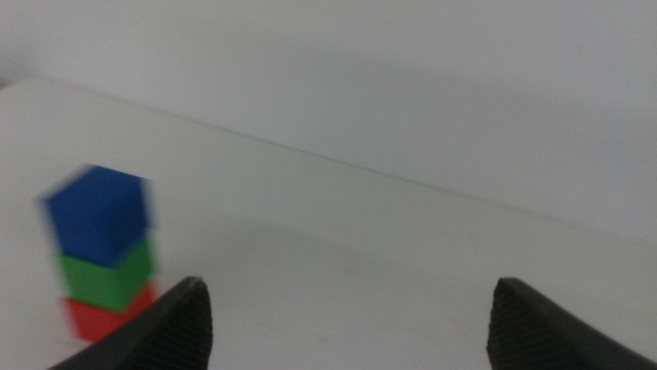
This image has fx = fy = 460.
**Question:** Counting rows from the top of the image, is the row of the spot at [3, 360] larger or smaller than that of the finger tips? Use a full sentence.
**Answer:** The row number is larger for the spot at [3, 360].

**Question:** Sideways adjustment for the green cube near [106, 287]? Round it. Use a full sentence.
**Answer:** Compared with the fingertips, the green cube near [106, 287] sits off to the side by 18 centimeters left.

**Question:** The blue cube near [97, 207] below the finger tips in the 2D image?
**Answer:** No.

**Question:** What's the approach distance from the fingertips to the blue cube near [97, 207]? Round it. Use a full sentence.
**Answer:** The approach depth from the fingertips to the blue cube near [97, 207] is about 20 centimeters.

